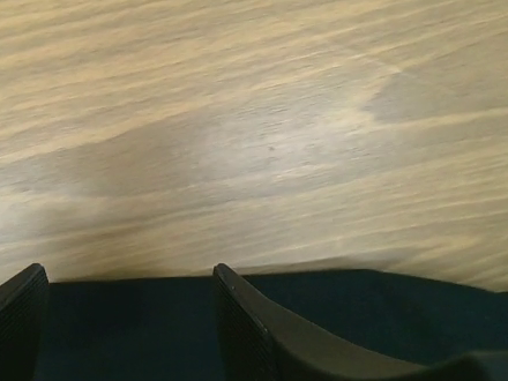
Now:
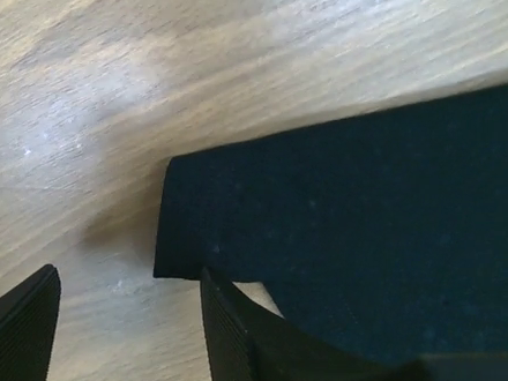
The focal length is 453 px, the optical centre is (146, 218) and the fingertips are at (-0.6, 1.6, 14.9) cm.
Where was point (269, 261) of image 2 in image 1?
[105, 375]
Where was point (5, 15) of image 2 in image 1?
out of view
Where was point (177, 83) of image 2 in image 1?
[68, 228]
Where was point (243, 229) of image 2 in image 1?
[90, 347]
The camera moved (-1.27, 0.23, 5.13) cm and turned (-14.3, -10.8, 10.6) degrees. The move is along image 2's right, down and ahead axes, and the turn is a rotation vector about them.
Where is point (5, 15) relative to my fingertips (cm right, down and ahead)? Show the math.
Match in image 1: out of view, so can't triangulate
Depth by eye ≈ 14.5 cm
Right of the camera = (x - centre x) · depth / focal length = (5 - 146) · 14.5 / 453 = -4.5 cm
Down from the camera = (y - centre y) · depth / focal length = (15 - 218) · 14.5 / 453 = -6.5 cm
Offset = (right, down, depth) - fingertips = (-4.5, -6.5, 14.5) - (-0.6, 1.6, 14.9) = (-3.9, -8.1, -0.4) cm
Between the fingers? no
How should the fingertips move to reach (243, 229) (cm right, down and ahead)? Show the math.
Match in image 1: (90, 347)
Lens distortion: small
Without the rotation = (90, 347) rotated by (14.3, 10.8, -10.6) degrees = (190, 231)
Shift in x = 190 - 243 = -53 px
Pixels from centre = 190 - 146 = 44 px
Depth = (focal length · move right - pixels from centre · move ahead) / shift = (453 · (-1.27) - 44 · 5.13) / (-53) = (-575.31 - 225.72) / (-53) = -801.03 / (-53) = 15.1 cm
Right of the camera = (x - centre x) · depth / focal length = (243 - 146) · 15.1 / 453 = 3.2 cm
Down from the camera = (y - centre y) · depth / focal length = (229 - 218) · 15.1 / 453 = 0.4 cm
Offset = (right, down, depth) - fingertips = (3.2, 0.4, 15.1) - (-0.6, 1.6, 14.9) = (3.8, -1.2, 0.2) cm
Between the fingers? maybe
